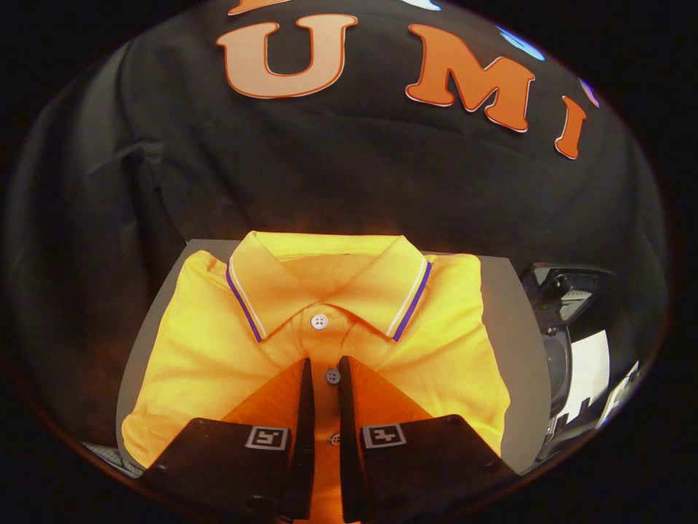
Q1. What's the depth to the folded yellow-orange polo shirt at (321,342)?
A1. ~15.3 cm

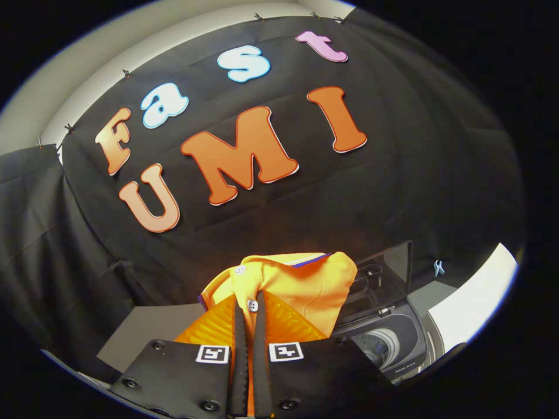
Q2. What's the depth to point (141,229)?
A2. ~70.5 cm

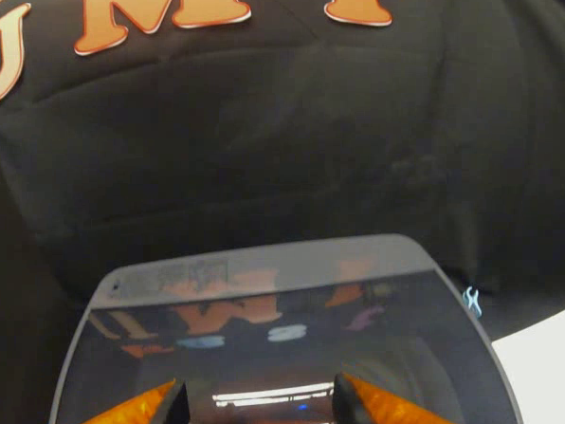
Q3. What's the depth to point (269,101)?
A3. ~62.7 cm

